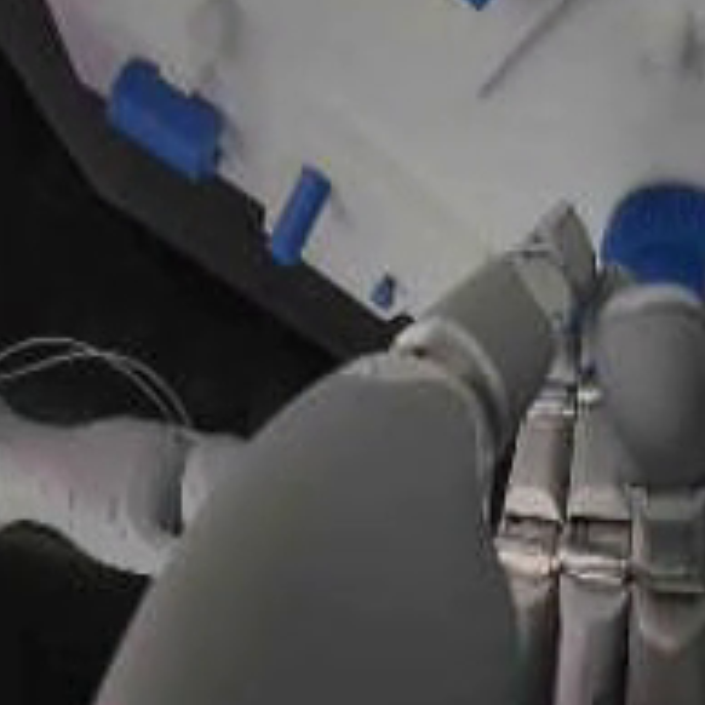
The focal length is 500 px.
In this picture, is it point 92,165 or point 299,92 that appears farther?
point 92,165

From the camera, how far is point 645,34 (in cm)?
8.4

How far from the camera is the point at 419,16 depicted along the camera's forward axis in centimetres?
12.6

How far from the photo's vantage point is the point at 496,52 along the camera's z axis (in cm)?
11.8

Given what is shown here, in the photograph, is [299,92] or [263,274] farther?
[263,274]

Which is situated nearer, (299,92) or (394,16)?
(394,16)

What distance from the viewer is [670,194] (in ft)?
0.384

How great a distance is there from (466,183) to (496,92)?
44 mm

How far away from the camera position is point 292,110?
20.8cm

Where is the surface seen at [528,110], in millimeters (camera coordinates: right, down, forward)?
(49, -58, 133)

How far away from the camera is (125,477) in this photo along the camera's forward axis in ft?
1.361

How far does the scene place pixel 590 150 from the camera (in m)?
0.131

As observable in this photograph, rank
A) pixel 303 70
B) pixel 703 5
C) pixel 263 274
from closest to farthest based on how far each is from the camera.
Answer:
pixel 703 5, pixel 303 70, pixel 263 274

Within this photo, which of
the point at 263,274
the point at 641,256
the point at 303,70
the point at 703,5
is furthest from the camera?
the point at 263,274

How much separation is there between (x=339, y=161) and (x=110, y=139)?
0.329m

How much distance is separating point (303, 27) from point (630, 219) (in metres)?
0.118

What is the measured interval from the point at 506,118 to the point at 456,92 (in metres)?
0.017

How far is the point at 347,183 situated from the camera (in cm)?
22.5

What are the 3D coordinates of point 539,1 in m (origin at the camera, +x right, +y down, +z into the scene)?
(0.038, -0.065, 0.097)

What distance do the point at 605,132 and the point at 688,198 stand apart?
0.090 feet

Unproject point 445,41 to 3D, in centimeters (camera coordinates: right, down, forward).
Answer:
(2.3, -7.0, 12.8)

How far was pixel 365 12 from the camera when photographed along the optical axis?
0.454 ft

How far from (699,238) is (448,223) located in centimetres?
10.9
